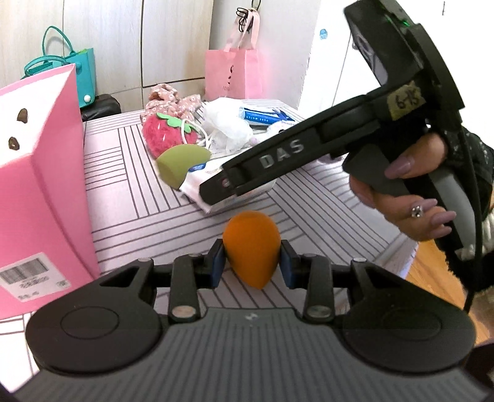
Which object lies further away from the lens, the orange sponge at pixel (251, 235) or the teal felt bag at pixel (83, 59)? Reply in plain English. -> From the camera's viewpoint, the farther of the orange sponge at pixel (251, 235) and the teal felt bag at pixel (83, 59) is the teal felt bag.
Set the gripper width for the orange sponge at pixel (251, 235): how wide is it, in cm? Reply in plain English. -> To fit around the orange sponge at pixel (251, 235), the fingers should spread 3.8 cm.
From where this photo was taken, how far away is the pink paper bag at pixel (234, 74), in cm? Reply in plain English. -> The camera is separated from the pink paper bag at pixel (234, 74) by 75.5 cm.
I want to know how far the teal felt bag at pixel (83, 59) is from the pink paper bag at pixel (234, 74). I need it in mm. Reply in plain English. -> The actual distance between the teal felt bag at pixel (83, 59) and the pink paper bag at pixel (234, 74) is close to 558 mm.
